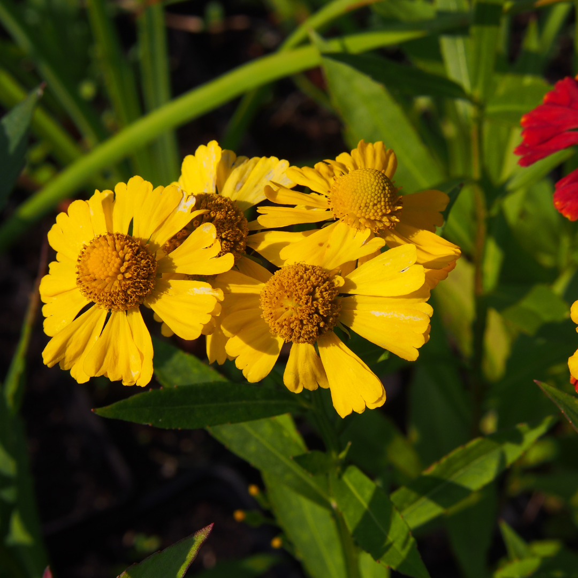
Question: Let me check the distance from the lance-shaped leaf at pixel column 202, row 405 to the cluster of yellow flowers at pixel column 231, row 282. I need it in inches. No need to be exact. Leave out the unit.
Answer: 1

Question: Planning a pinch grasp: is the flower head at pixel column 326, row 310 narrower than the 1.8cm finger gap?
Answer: No

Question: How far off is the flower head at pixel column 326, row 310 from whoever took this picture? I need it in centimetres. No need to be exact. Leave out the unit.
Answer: 18

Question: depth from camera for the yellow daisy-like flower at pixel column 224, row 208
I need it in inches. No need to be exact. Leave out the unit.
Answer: 7

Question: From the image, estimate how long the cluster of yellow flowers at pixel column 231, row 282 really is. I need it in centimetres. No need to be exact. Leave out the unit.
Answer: 9

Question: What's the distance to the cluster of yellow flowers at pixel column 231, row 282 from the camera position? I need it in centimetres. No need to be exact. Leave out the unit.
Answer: 18

